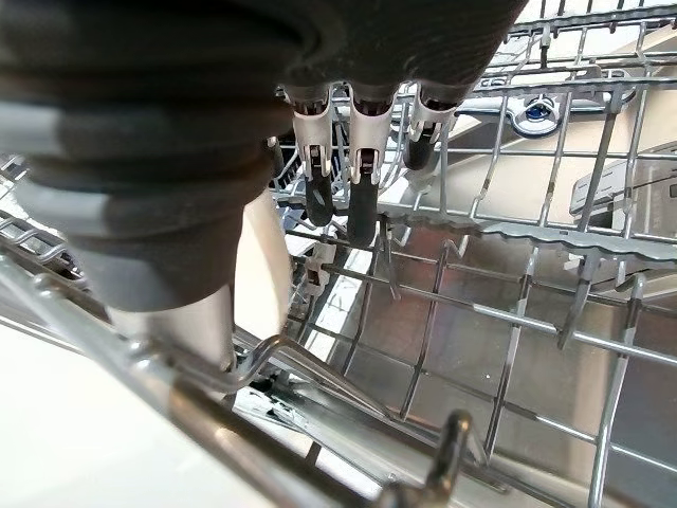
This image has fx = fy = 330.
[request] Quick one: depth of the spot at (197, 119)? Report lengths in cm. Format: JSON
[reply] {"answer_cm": 4.9}
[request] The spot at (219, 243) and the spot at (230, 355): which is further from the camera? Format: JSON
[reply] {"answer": "spot at (230, 355)"}
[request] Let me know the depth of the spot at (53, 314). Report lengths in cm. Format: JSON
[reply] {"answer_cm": 8.6}
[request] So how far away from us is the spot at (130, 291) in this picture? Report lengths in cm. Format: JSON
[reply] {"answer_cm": 6.6}
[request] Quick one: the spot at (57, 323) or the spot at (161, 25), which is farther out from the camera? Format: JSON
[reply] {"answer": "spot at (57, 323)"}
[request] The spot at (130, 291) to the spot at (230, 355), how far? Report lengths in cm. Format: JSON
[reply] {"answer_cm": 3.2}
